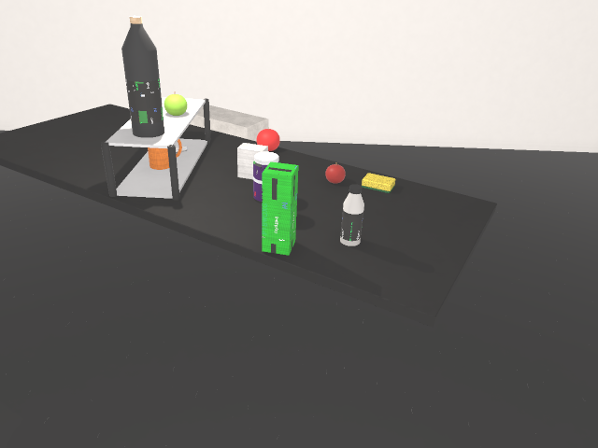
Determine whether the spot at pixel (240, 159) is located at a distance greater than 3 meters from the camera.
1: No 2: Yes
1
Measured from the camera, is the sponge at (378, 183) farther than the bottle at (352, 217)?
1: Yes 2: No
1
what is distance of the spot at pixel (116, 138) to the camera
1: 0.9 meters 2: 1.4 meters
2
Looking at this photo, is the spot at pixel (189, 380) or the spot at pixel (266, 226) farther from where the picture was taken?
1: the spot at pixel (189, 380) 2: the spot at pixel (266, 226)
1
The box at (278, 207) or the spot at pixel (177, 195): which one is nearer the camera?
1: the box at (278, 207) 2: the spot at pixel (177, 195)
1
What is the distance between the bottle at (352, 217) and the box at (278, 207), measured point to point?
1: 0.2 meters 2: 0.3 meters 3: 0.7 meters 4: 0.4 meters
1
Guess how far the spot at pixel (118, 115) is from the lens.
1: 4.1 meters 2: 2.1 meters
2
